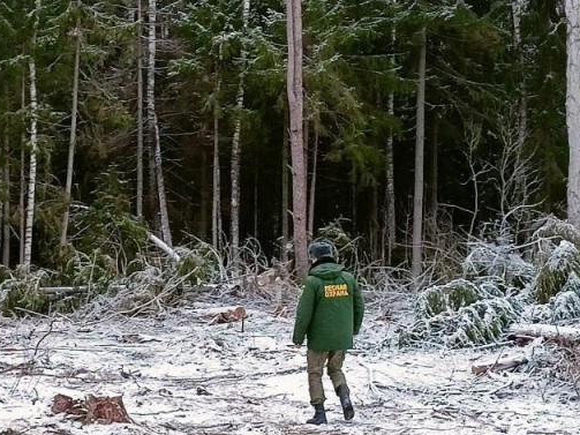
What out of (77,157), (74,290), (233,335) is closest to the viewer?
(233,335)

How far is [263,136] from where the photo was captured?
80.7ft

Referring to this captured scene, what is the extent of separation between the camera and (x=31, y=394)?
923cm

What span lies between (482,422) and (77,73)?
1392 cm

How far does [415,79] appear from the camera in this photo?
23.6 m

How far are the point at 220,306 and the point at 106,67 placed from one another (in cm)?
921

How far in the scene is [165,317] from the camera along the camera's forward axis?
15.4 meters

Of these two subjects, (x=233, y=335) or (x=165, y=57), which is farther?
(x=165, y=57)

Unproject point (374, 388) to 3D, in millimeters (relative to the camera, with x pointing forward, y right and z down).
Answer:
(10170, 896, 1844)

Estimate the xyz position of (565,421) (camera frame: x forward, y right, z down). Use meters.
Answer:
(8.70, 2.46, 1.84)

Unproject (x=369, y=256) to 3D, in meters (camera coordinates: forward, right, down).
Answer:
(23.13, 1.92, 0.96)

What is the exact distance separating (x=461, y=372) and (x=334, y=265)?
301 cm

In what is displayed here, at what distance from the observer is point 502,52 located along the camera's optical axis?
24.6 metres

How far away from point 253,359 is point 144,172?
14.6m

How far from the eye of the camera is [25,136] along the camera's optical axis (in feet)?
63.6

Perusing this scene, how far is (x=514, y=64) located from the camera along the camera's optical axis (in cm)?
2521

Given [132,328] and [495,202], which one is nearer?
[132,328]

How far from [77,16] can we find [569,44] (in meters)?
9.79

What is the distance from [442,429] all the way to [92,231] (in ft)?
44.2

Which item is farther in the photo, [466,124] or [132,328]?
[466,124]

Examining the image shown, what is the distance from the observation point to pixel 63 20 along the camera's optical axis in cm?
1937

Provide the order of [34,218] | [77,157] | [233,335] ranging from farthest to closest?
[77,157] > [34,218] > [233,335]

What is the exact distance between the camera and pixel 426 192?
89.8 ft
